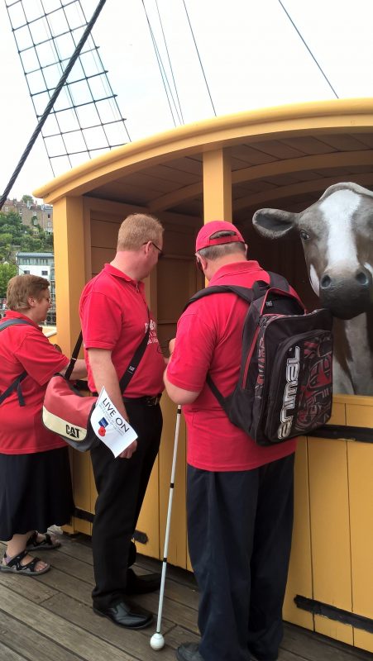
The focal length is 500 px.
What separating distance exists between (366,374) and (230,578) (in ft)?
4.67

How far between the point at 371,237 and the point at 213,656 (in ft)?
6.06

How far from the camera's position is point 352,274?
2.10 m

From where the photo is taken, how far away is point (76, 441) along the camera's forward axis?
2.25 m

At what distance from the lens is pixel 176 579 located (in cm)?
274

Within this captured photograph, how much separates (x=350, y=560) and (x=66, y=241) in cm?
250

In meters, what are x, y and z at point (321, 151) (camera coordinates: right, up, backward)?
(0.79, 1.05, -2.95)

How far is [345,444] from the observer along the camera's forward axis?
6.96ft

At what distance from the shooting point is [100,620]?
236 cm

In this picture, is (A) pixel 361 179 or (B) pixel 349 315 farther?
(A) pixel 361 179

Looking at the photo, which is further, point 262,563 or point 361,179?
point 361,179

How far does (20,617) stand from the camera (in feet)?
7.89

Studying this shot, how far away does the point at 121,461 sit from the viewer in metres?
2.23

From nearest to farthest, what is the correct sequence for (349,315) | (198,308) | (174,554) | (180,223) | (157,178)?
(198,308)
(349,315)
(174,554)
(157,178)
(180,223)

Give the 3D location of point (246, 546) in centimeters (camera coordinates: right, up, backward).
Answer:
(22, -79, -183)

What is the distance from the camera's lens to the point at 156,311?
4332 mm

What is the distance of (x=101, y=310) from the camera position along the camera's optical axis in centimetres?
211

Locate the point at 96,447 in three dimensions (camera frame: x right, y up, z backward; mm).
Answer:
(-403, -524, -2242)

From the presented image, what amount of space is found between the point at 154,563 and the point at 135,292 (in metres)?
1.66

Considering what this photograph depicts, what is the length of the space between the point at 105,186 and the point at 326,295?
1.95m

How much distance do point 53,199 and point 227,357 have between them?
2.22 m

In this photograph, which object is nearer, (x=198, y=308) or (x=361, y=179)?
(x=198, y=308)

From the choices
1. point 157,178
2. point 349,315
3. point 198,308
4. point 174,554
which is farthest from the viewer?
point 157,178
